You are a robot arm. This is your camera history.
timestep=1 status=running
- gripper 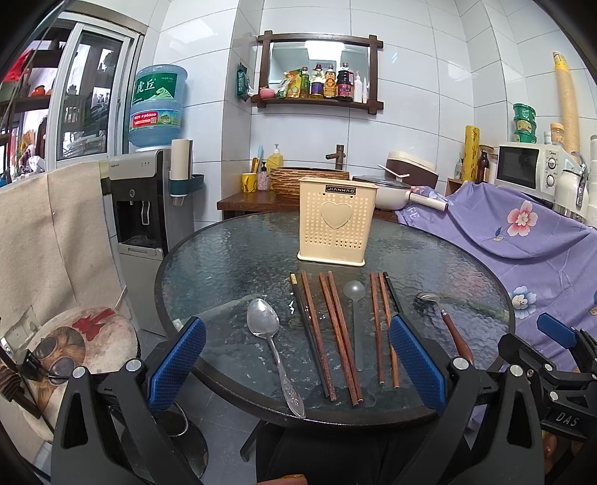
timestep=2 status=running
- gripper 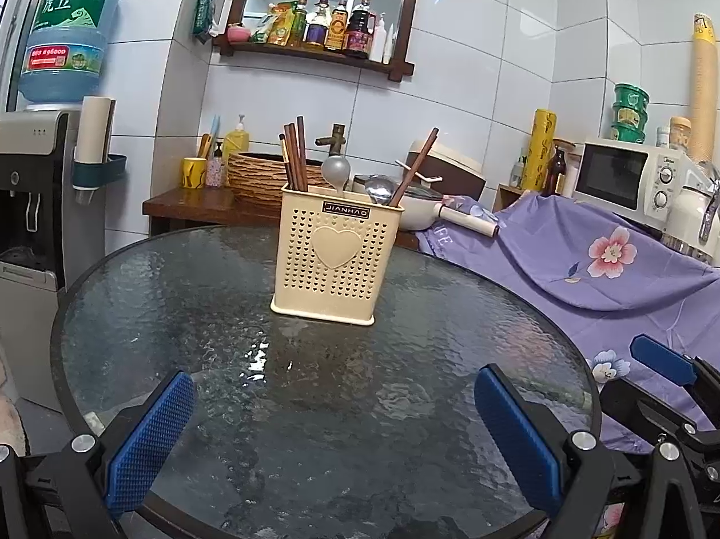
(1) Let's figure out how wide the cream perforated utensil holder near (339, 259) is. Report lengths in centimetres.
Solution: 12.9 cm
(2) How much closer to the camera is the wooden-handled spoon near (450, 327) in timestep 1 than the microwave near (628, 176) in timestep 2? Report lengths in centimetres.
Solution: 53.5 cm
